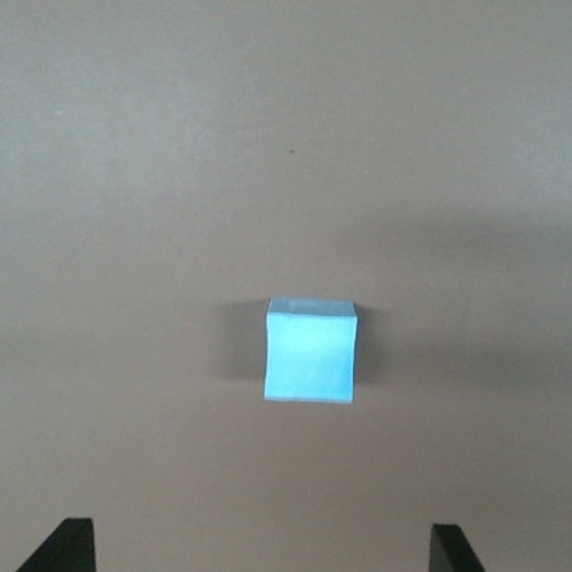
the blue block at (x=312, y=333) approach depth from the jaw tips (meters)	0.216
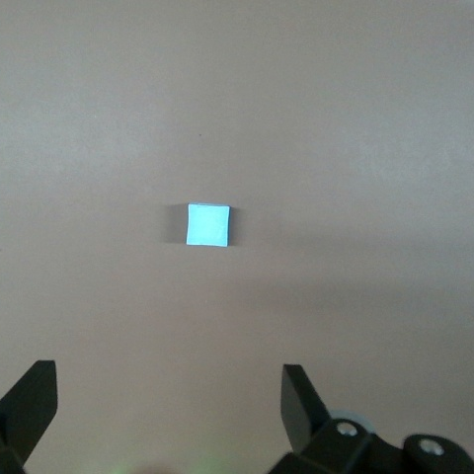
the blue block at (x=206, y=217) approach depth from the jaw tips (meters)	0.400
